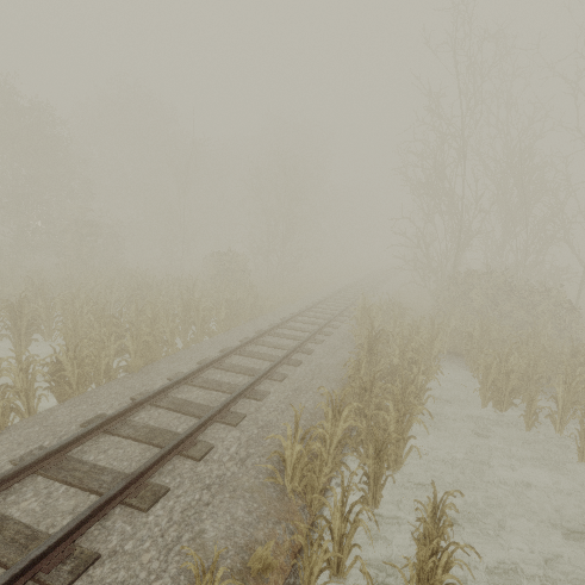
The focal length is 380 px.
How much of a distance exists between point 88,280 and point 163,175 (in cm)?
2500

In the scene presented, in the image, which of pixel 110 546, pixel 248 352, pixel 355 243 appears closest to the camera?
pixel 110 546

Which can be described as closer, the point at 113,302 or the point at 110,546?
the point at 110,546

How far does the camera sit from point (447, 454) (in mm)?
8482

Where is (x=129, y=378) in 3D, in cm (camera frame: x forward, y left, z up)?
(963, 408, -214)

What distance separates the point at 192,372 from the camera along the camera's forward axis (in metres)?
9.33

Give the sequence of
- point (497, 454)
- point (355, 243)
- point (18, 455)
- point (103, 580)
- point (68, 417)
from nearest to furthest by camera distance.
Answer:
point (103, 580), point (18, 455), point (68, 417), point (497, 454), point (355, 243)

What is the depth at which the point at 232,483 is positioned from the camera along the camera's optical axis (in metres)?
6.00

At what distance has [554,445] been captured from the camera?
9.07m

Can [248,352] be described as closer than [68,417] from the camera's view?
No

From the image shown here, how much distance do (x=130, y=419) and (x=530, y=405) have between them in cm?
917

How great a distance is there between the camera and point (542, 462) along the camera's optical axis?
8346mm

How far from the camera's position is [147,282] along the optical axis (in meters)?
18.1

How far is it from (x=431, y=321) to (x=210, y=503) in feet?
35.2

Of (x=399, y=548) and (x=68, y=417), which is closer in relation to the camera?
(x=399, y=548)

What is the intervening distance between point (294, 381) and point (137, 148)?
112 feet

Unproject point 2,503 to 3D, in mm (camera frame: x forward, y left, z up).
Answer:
(5098, 3794, -2764)

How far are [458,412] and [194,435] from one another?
7.30 meters

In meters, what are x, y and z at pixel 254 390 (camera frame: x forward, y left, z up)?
(8.92, 0.88, -2.27)

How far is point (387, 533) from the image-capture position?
6241mm
